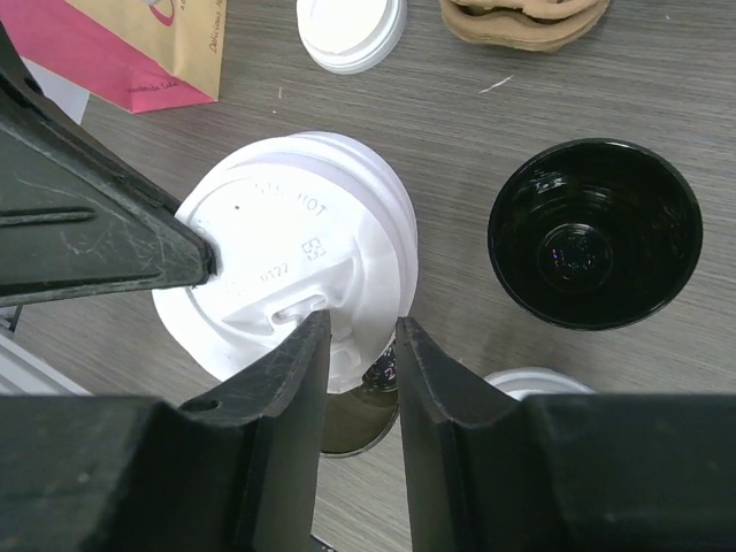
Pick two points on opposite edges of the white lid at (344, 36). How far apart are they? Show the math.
Real size ≈ 8.0 cm
Edge pixels: (300, 36), (399, 36)
Size in the image = 399 − 300 = 99 px
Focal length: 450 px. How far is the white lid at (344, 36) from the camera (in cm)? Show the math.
Depth = focal length × real size ÷ size in the image = 450 × 8.0 ÷ 99 = 36.4 cm
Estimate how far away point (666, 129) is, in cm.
28.8
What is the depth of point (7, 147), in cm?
12.3
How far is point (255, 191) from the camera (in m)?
0.128
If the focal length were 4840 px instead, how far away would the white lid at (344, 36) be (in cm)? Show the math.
Depth = focal length × real size ÷ size in the image = 4840 × 8.0 ÷ 99 = 391.1 cm
